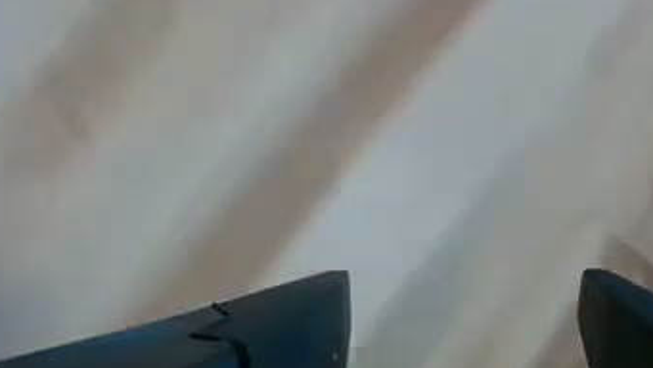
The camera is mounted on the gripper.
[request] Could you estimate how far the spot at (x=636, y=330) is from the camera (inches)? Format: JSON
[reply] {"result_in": 3.1}
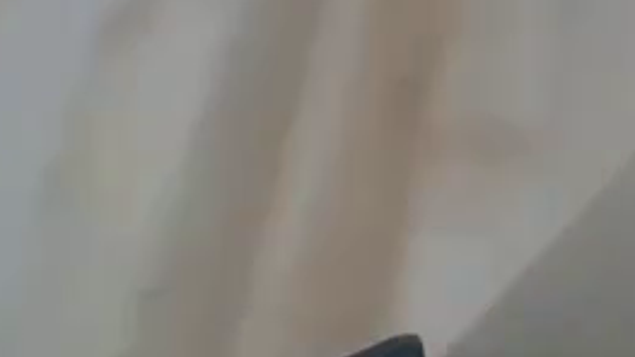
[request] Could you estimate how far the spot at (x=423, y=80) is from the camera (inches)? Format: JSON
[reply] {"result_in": 12.1}
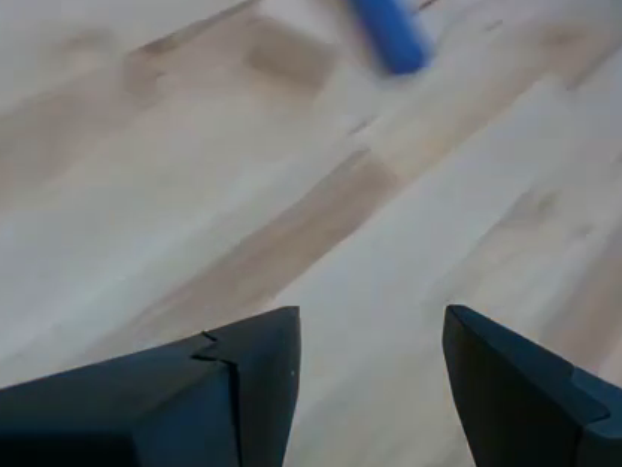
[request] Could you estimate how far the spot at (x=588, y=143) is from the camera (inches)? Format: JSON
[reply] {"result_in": 11.4}
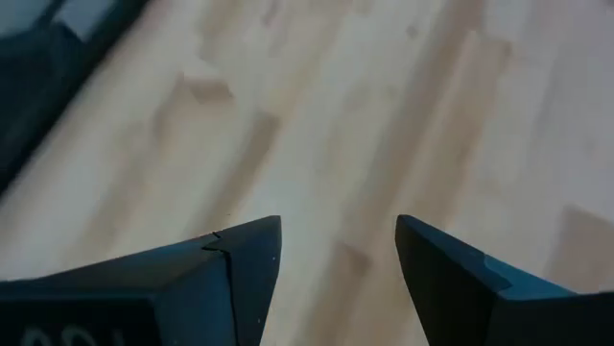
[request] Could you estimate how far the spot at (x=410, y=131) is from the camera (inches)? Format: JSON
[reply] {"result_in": 11.9}
